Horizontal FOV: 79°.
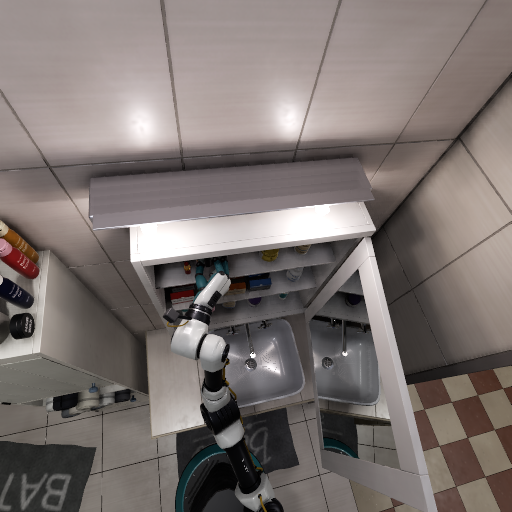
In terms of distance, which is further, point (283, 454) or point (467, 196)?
point (283, 454)

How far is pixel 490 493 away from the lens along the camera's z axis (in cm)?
219.3

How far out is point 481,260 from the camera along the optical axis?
0.78m

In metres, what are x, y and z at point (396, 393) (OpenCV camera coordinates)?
(0.298, 0.292, 0.657)

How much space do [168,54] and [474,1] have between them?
0.49 metres

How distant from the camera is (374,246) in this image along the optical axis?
1.23 metres

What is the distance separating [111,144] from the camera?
0.59m

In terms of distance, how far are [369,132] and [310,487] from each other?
2.31 meters

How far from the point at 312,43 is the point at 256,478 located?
109.3cm

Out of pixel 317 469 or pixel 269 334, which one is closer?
pixel 269 334

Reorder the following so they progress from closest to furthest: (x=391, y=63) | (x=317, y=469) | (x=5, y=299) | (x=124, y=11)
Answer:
(x=124, y=11) < (x=391, y=63) < (x=5, y=299) < (x=317, y=469)

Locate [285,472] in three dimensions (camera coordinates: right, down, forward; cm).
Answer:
(20.2, 147.9, 211.4)

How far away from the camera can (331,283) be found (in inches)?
41.36

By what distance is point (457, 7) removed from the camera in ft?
1.64

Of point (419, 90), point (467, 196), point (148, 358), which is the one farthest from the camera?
point (148, 358)

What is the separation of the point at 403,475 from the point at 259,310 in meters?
0.81

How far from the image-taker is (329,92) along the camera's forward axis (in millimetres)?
589

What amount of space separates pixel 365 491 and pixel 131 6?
2740mm

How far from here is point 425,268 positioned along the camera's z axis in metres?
0.97

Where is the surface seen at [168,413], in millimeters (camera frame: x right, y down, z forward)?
(-423, 761, 1494)

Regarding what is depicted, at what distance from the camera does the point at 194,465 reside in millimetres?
1882

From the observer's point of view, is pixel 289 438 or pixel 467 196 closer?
pixel 467 196

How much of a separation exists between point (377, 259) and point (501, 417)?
2.29 meters
